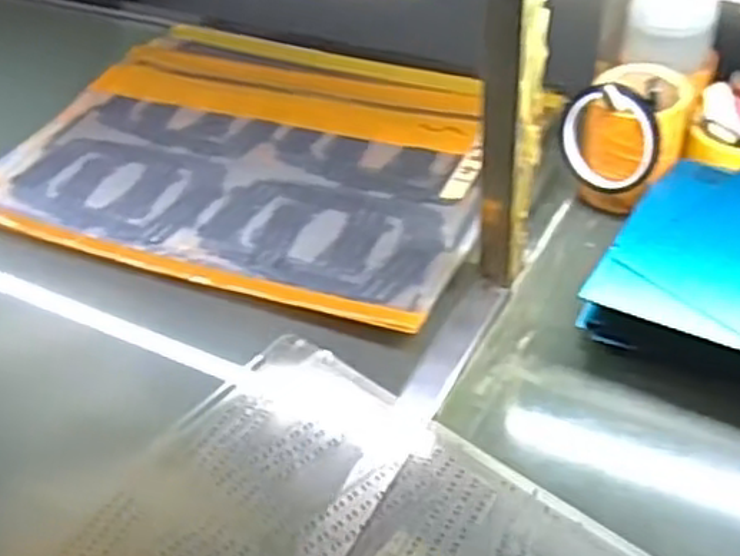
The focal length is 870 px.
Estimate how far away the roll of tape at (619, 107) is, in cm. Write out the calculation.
Opposite edges: (609, 82), (609, 196)
True size ≈ 9.7 cm
Size in pixels = 196 - 82 = 114 px
Depth = focal length * true size / size in pixels = 870 * 9.7 / 114 = 74.0 cm
